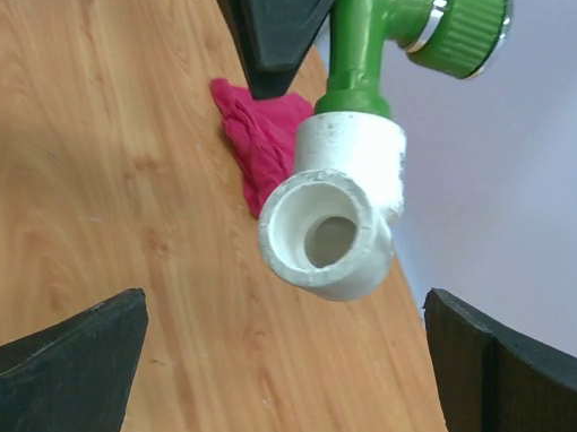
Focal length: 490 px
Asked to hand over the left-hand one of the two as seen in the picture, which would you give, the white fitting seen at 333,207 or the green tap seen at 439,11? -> The white fitting.
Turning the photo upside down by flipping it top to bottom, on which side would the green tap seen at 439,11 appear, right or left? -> Right.
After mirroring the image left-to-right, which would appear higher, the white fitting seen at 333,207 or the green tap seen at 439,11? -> The green tap.
